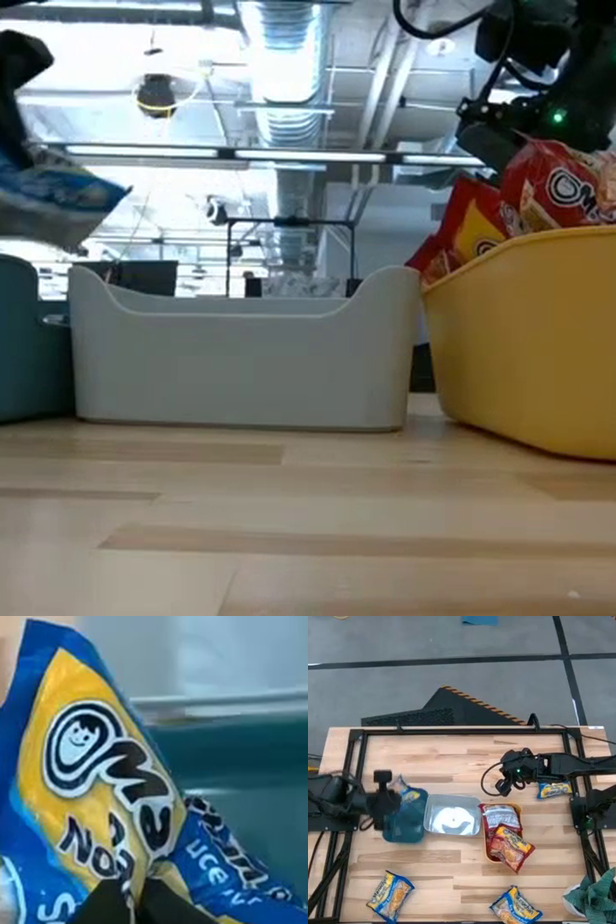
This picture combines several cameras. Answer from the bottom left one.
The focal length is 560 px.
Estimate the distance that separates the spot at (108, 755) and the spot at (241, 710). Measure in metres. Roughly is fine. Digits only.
0.20

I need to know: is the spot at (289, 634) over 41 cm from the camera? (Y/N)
N

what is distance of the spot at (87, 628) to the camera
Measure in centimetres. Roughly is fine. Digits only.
35

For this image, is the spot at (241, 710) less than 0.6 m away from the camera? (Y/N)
Y

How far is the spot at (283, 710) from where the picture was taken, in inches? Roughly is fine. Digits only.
12

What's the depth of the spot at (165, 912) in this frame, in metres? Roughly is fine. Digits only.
0.09

